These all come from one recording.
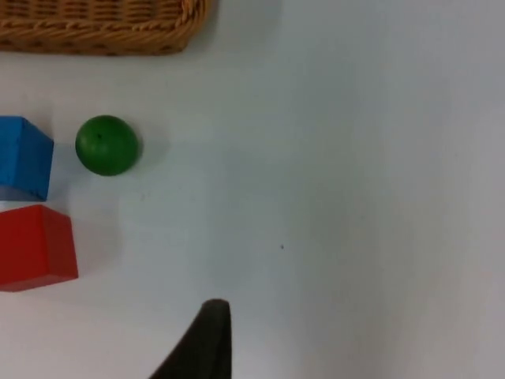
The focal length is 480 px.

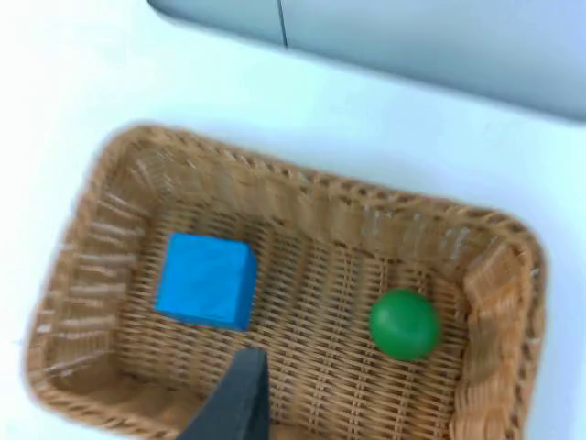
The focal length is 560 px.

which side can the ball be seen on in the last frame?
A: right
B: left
A
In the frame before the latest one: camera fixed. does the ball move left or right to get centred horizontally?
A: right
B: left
A
